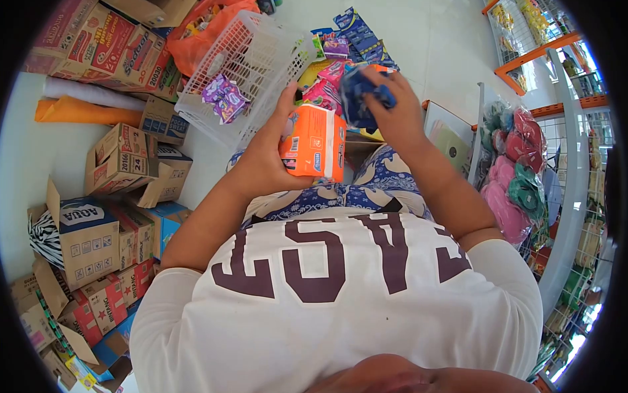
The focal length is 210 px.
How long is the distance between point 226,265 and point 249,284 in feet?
0.104

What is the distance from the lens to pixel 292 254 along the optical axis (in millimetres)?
171

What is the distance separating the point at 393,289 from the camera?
14.4 cm

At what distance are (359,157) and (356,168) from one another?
0.185 ft

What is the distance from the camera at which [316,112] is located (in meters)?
0.243

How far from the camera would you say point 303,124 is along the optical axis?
0.238 metres

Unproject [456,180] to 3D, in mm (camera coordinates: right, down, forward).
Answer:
(216, -24, 254)

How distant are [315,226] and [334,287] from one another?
0.077m

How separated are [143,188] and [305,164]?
3.088 feet

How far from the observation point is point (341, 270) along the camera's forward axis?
16.5 cm

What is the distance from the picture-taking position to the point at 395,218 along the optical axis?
0.223m

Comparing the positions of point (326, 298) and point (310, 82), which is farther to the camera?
point (310, 82)

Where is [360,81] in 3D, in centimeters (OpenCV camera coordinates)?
(6.7, -16.2, 25.3)

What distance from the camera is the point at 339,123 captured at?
0.892ft

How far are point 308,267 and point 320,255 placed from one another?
0.048 feet

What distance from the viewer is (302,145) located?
240 millimetres

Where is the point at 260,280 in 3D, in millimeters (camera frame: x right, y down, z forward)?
(-45, 70, 157)

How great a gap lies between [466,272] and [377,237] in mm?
98

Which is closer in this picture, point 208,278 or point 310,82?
point 208,278

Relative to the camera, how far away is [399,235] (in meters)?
0.187
